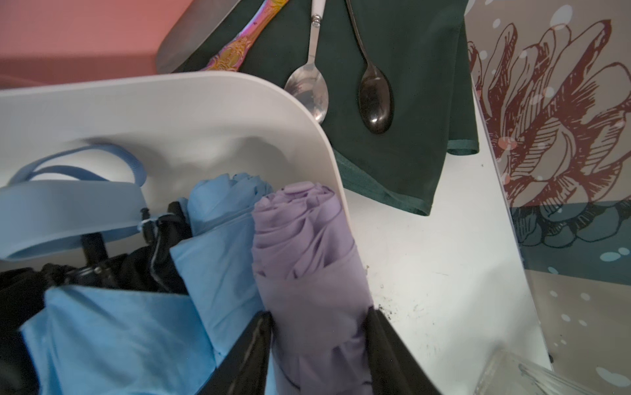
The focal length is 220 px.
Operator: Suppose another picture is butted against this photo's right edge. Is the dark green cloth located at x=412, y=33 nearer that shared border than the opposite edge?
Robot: Yes
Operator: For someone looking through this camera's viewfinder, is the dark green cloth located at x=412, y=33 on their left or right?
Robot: Right
